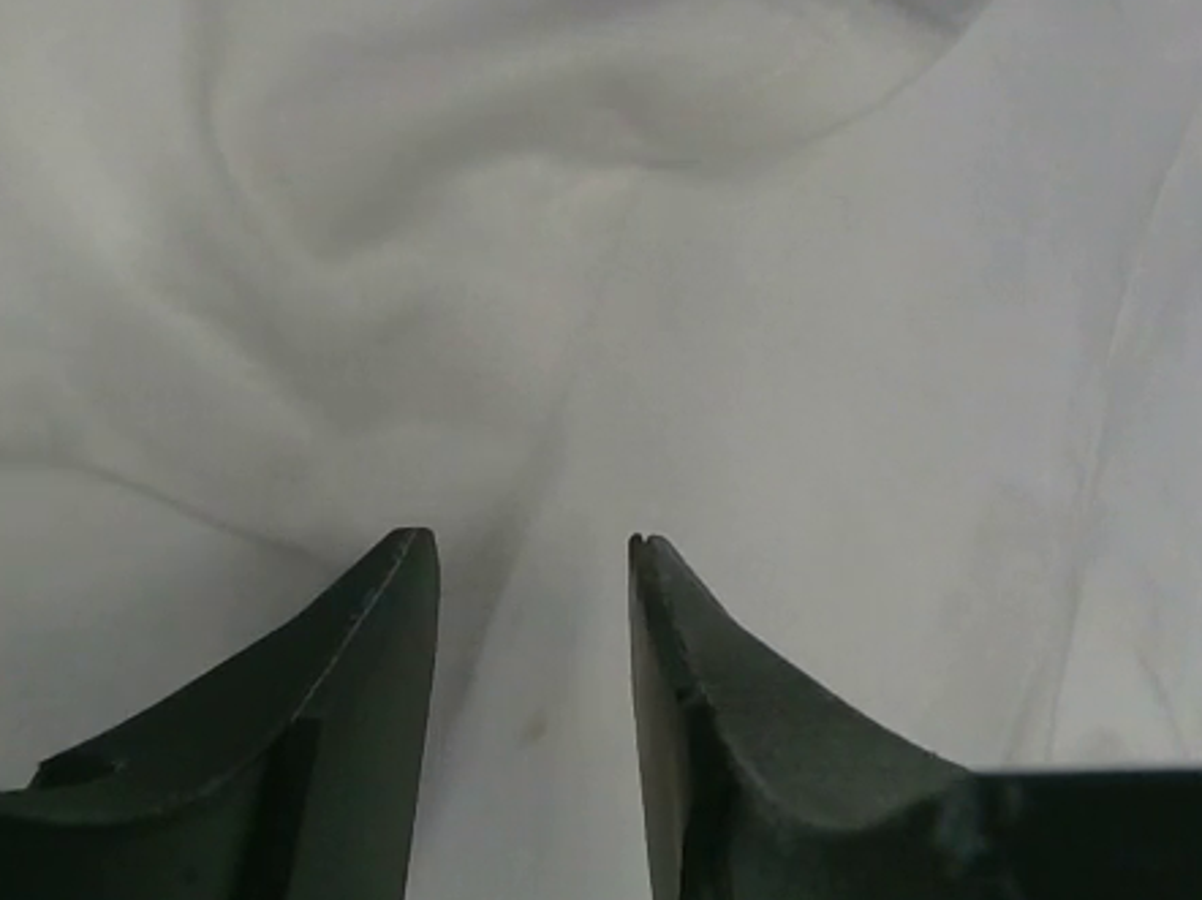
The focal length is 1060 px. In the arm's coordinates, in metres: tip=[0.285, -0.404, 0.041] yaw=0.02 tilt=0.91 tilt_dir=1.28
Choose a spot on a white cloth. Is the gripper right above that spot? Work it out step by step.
White cloth: pixel (327, 131)
Going straight down, the gripper lands at: (477, 529)
Offset right in the picture ~ -0.025 m
Offset up in the picture ~ 0.063 m
Picture right, in the arm's axes = (cos(yaw), sin(yaw)) = (cos(0.02), sin(0.02)) = (1.000, 0.020)
Picture up, in the arm's axes = (-sin(yaw), cos(yaw)) = (-0.020, 1.000)
Move = offset right * picture right + offset up * picture up = -0.025 * (1.000, 0.020) + 0.063 * (-0.020, 1.000) = (-0.026, 0.062) m
New position = tip + move = (0.285, -0.404) + (-0.026, 0.062) = (0.259, -0.342) m
Distance to move = sqrt((-0.026)**2 + 0.062**2) = 0.067 m
Lined up (within 0.02 m)? 0.067 >= 0.02, so no
